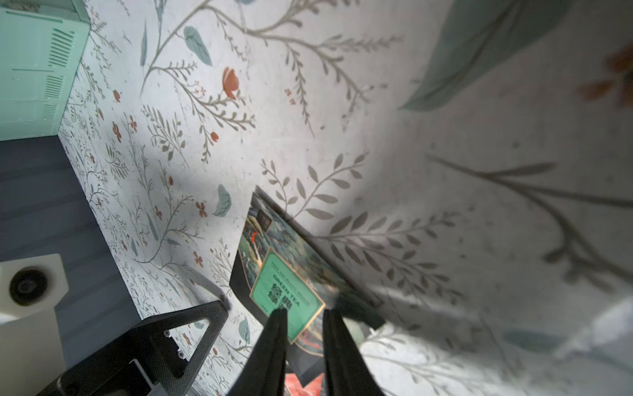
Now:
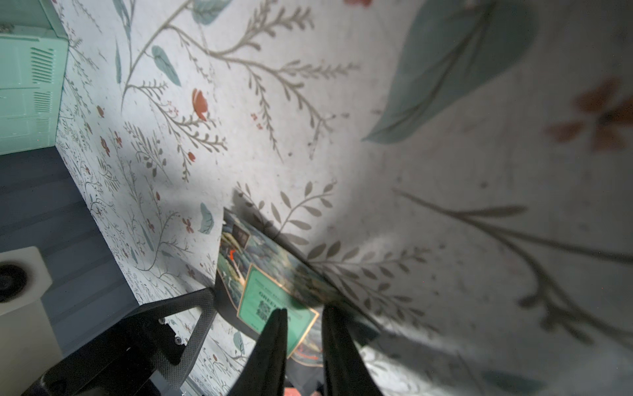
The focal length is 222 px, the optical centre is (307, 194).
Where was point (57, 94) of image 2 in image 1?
[69, 79]
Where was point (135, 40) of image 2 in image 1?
[167, 22]
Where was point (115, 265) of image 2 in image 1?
[110, 259]
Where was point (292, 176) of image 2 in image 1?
[322, 150]
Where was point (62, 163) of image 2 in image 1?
[64, 152]
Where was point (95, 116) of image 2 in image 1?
[110, 101]
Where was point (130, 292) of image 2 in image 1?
[124, 288]
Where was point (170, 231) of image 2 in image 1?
[180, 217]
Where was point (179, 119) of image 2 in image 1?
[205, 99]
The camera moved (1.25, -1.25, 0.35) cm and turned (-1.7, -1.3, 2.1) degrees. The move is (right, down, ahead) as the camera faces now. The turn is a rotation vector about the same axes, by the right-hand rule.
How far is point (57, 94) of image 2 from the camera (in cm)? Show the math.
In image 1: (69, 79)
Lens distortion: small, but non-square pixels can throw off triangulation
Estimated depth: about 22.6 cm
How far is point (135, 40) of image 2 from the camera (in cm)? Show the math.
In image 1: (167, 22)
Lens distortion: small, but non-square pixels can throw off triangulation
Estimated depth: about 11.0 cm
